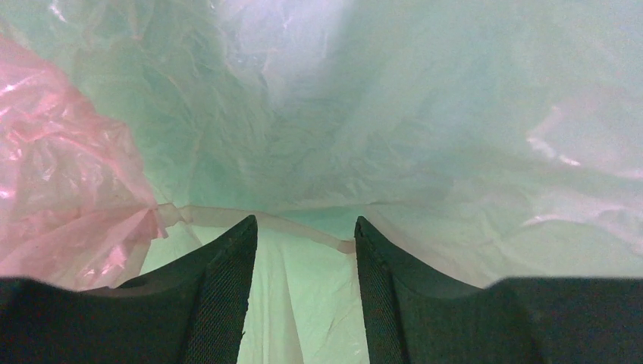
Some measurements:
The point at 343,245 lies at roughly 0.167 m from the camera.
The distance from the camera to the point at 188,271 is 0.083 m.
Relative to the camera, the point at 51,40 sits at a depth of 0.141 m.
